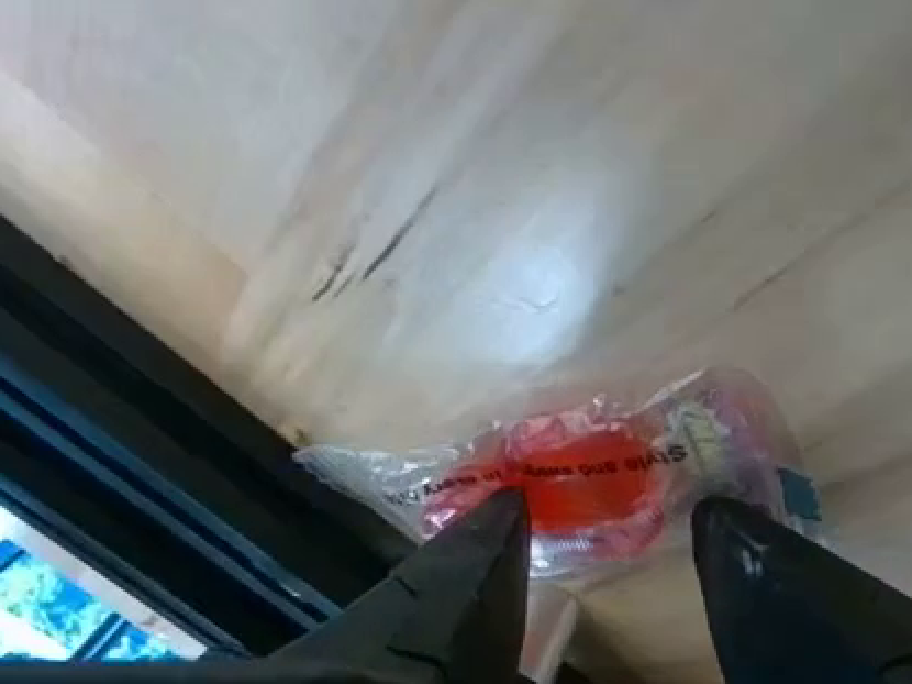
> Would the tool's pointing direction hit within 0.03 m of the red wrapped candy at (592,473)?
A: No
B: Yes
B
